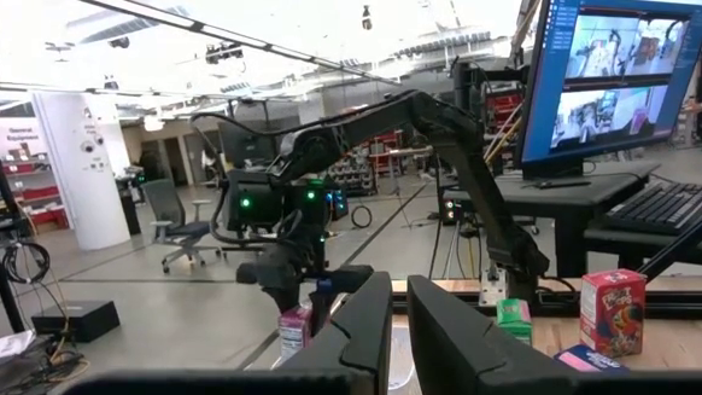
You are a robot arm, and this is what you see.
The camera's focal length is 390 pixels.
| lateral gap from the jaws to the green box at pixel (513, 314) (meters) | right by 0.173 |
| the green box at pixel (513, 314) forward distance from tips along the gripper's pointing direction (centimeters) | 31.4 |
